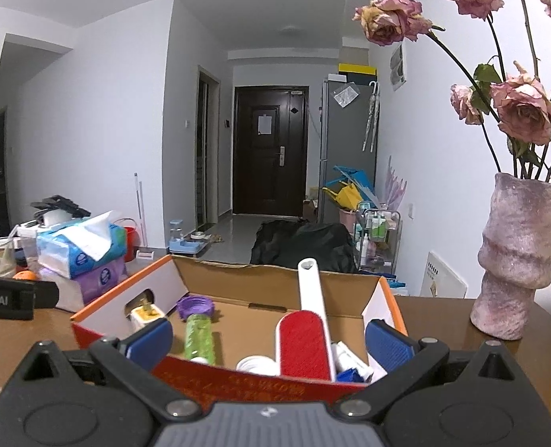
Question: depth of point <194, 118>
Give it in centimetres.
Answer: I'd estimate 321.3 centimetres.

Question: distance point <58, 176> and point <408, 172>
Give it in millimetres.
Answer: About 3427 millimetres.

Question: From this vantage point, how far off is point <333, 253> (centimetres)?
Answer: Depth: 143.6 centimetres.

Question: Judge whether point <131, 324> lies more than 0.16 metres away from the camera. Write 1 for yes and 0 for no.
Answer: 1

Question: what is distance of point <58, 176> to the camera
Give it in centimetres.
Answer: Maybe 267.1 centimetres.

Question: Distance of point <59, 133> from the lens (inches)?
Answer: I'd estimate 101.2 inches.

